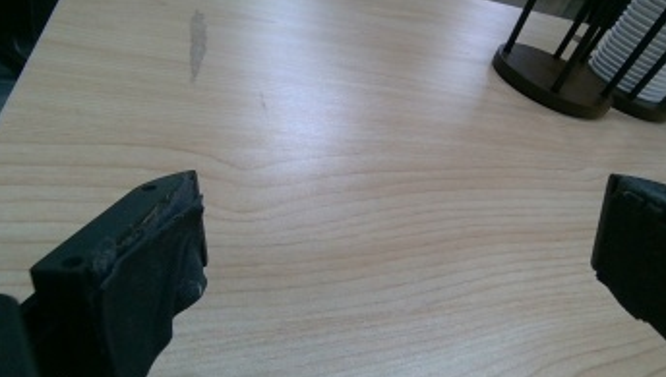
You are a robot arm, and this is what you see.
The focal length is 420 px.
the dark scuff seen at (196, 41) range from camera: 25.0 cm
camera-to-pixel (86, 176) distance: 15.6 cm
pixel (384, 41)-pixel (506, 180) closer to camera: Pixel (506, 180)
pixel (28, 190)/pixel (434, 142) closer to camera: Pixel (28, 190)
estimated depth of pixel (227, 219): 15.9 cm
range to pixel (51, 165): 15.6 cm
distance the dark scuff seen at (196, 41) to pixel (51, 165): 12.4 cm
